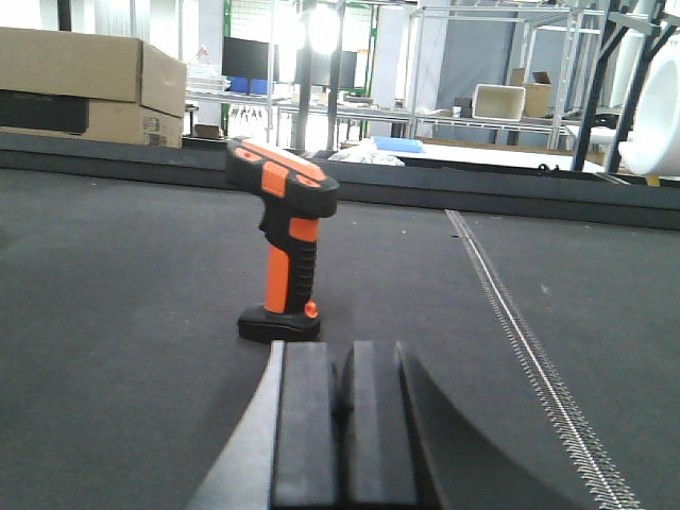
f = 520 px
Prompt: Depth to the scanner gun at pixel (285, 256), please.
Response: 43.7 cm.

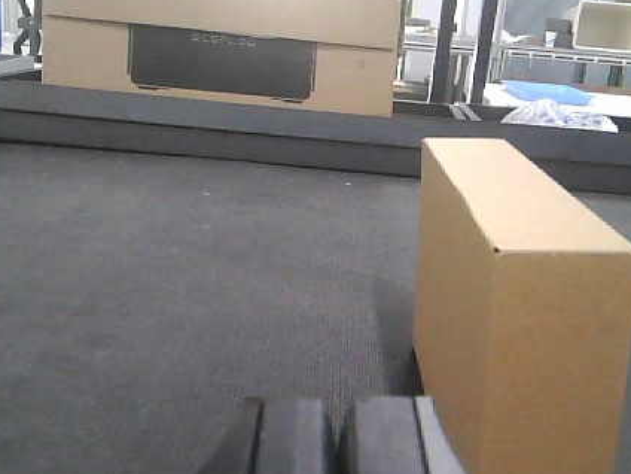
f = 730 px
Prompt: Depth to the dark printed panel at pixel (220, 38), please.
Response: 98.5 cm.

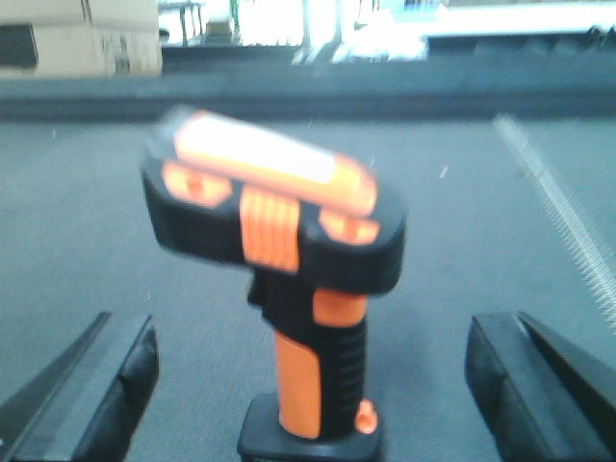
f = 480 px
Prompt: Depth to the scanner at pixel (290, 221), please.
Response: 17.3 cm.

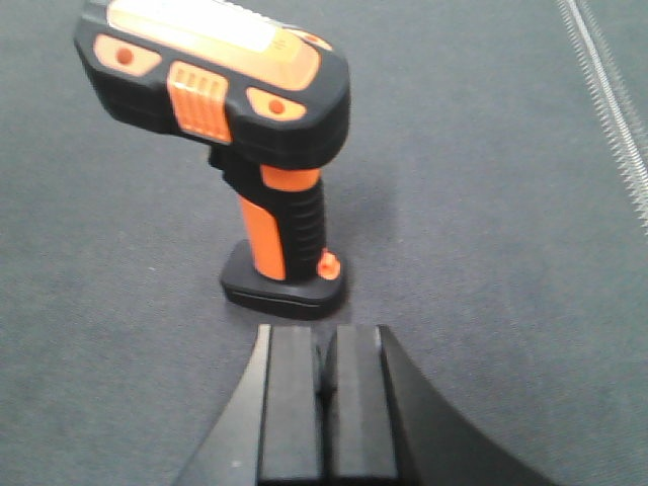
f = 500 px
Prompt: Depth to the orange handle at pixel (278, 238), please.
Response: 27.2 cm.

